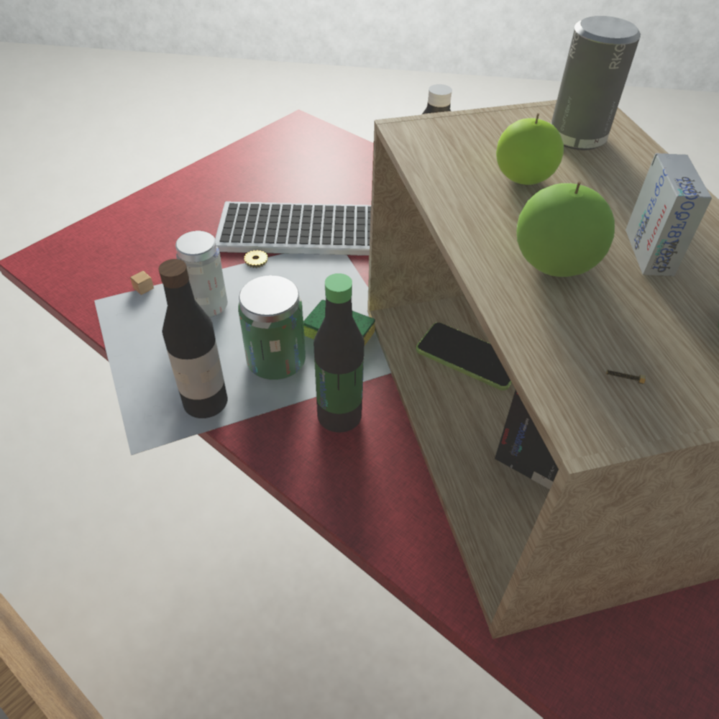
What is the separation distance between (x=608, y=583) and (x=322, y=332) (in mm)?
394

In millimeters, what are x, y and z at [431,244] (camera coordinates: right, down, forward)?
(102, -163, 925)

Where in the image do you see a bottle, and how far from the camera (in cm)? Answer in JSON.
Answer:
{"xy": [191, 345], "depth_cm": 76.1}

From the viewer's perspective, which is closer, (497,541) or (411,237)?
(497,541)

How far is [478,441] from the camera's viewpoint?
83.2cm

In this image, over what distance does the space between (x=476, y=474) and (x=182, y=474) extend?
1.124m

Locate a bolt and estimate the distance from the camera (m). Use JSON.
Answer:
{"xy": [628, 376], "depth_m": 0.501}

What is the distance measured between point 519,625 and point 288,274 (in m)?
0.635

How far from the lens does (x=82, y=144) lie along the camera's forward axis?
2.846m

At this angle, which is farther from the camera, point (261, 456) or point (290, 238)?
point (290, 238)

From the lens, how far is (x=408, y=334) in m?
0.959

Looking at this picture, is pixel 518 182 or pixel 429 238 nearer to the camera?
pixel 518 182

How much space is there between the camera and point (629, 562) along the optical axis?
61.0 cm

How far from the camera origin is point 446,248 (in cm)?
61.2

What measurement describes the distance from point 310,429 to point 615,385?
1.455 feet

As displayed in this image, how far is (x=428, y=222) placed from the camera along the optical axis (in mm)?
646

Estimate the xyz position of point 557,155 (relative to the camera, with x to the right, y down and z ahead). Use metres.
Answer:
(0.197, -0.203, 0.651)

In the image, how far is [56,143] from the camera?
2.851 m

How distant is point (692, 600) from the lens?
70.8 centimetres
